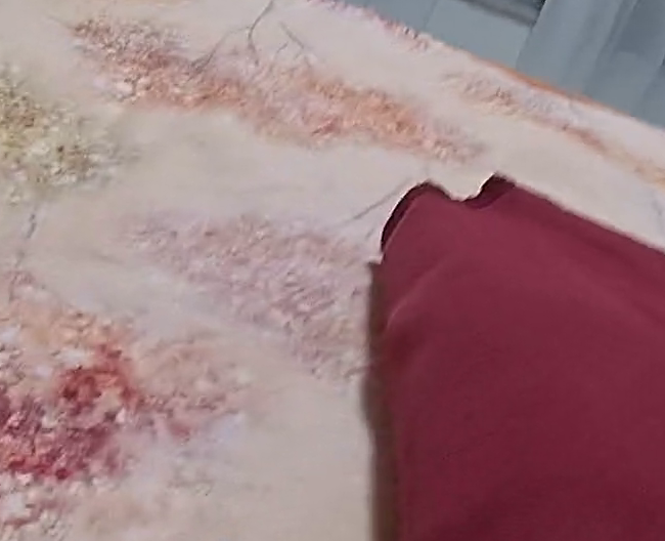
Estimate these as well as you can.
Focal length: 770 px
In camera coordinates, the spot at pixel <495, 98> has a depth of 67.6 centimeters.
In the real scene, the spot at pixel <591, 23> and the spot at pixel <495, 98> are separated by 220.7 centimeters, point to point.
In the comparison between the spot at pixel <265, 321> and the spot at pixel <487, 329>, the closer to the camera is the spot at pixel <487, 329>.
